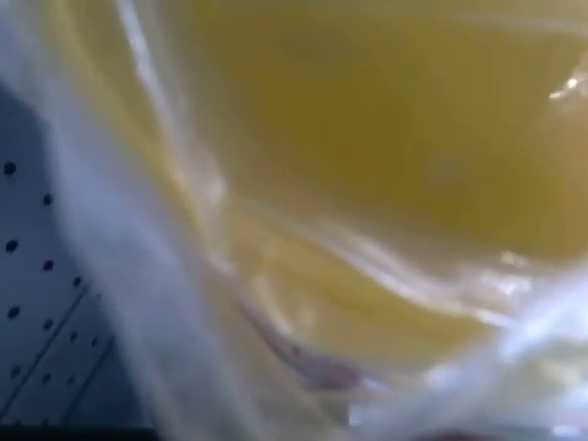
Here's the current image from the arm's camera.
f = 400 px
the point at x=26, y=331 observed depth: 7.7 in
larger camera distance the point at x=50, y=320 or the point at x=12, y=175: the point at x=50, y=320
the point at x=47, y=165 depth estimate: 6.9 in
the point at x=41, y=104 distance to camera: 6.2 in
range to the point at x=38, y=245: 7.3 in
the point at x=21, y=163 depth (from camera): 6.5 in
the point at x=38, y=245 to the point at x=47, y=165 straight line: 1.5 in
